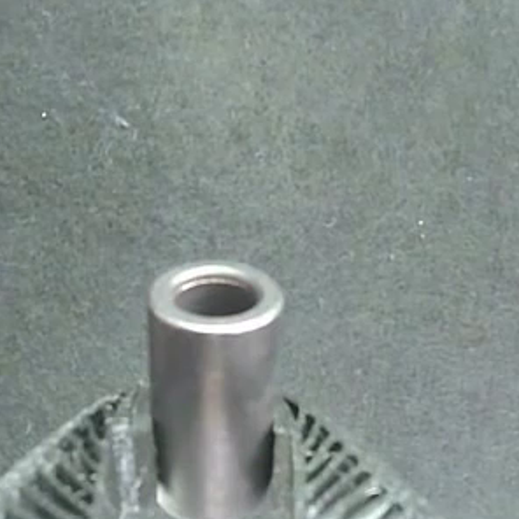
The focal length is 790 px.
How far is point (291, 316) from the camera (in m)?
0.230
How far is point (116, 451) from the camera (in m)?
0.114
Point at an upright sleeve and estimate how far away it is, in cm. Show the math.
Position in the image: (216, 379)
Opposite edges: (149, 394), (274, 394)
Size in pixels = 274 − 149 = 125 px
True size ≈ 1.9 cm
Depth = focal length × true size / size in pixels = 790 × 1.9 / 125 = 12.0 cm
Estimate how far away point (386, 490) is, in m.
0.103
